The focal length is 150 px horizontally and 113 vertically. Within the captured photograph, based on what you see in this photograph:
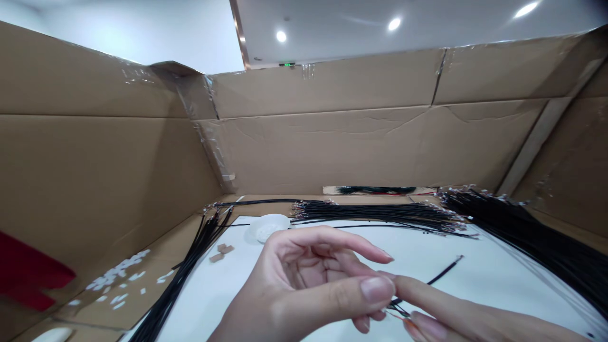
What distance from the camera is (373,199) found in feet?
2.090

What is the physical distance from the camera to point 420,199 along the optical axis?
2.022ft

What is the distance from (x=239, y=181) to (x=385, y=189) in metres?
0.671

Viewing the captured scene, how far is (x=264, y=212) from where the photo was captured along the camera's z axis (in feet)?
1.876

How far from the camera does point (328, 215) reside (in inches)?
21.00

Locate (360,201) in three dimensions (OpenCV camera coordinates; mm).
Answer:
(207, 173, 623)

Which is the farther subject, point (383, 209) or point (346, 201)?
point (346, 201)

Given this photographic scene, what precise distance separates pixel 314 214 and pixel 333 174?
0.224 m

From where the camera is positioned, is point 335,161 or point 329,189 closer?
point 335,161

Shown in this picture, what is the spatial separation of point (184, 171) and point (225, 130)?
248mm

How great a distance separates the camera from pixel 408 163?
0.578 m

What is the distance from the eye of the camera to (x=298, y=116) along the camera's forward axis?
1.747 ft

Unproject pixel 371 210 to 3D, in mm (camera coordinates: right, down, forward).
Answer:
(219, 192, 539)

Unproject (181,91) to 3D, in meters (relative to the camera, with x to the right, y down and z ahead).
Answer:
(-0.455, -0.370, 0.546)

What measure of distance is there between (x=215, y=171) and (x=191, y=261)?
482 millimetres

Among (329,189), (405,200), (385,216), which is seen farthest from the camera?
(329,189)

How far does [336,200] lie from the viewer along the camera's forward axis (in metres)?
0.640

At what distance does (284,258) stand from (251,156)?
1.940ft

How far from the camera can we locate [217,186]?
737 millimetres

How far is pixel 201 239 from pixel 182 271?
0.118 m

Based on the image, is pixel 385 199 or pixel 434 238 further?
pixel 385 199

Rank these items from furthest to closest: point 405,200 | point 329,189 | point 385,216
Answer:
point 329,189, point 405,200, point 385,216

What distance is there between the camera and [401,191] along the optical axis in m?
0.695
